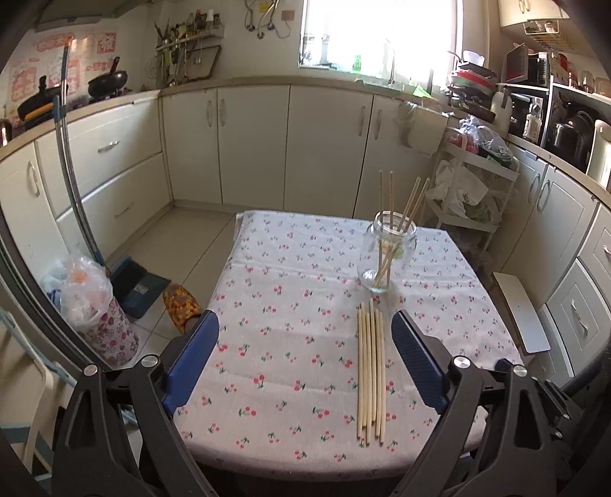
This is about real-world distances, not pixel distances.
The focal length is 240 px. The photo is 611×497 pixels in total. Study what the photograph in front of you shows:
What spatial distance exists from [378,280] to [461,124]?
87.8 centimetres

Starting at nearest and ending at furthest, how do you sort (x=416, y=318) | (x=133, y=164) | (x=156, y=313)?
(x=416, y=318) → (x=156, y=313) → (x=133, y=164)

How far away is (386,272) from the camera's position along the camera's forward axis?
354 mm

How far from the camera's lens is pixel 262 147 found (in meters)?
1.08

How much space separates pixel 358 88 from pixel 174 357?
1.10m

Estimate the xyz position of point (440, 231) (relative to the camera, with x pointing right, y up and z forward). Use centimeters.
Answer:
(36.1, 4.6, 54.9)

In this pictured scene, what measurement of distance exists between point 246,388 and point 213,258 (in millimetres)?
903

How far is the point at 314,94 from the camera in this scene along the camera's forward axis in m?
0.89

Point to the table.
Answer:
(267, 451)

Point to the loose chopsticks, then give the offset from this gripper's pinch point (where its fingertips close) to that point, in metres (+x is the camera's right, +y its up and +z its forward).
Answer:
(369, 367), offset (0.085, -0.118, 0.137)

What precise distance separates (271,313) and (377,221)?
20.6 centimetres

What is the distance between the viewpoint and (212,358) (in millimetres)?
256

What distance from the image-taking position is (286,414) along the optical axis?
21.2cm

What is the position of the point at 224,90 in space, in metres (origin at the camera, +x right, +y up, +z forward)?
(-0.386, 0.767, 0.908)

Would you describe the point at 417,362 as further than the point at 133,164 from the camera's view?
No

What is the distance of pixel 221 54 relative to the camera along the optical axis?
1.16 m

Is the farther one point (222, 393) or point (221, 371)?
point (221, 371)

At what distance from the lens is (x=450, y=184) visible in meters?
0.80

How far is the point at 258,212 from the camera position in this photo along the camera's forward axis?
550mm
